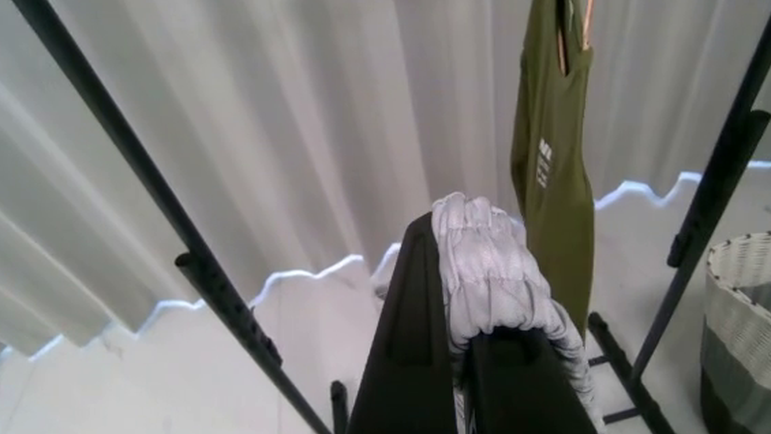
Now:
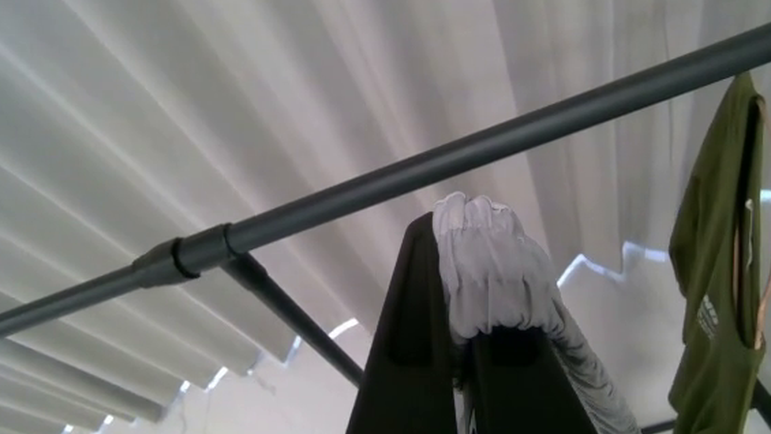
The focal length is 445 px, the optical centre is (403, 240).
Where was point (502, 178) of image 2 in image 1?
[385, 123]
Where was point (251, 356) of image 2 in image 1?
[97, 324]
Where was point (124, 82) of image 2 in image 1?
out of view
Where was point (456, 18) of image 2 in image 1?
out of view
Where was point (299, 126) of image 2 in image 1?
[164, 19]
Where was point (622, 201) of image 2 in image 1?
[500, 164]
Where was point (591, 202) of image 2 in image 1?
[471, 164]
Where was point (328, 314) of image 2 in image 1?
hidden
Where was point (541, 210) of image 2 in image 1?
[423, 167]
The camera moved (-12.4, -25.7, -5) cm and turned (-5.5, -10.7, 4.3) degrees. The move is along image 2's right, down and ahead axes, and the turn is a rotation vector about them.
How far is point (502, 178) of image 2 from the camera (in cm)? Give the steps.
Same point in image 1: (385, 123)
Lens distortion: small
Without the rotation = (385, 123) rotated by (5.5, 10.7, -4.3) degrees = (459, 73)
Shift in y = 73 - 178 = -105 px
Pixels from centre = 73 - 240 = -167 px
Depth = (focal length * move down - pixels from centre * move ahead) / shift = (445 * (-25.7) - (-167) * (-5)) / (-105) = (-11436.5 - 835) / (-105) = -12271.5 / (-105) = 116.9 cm
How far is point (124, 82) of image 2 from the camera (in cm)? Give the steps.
Same point in image 1: out of view, so can't triangulate
Depth by eye ~ 84.9 cm
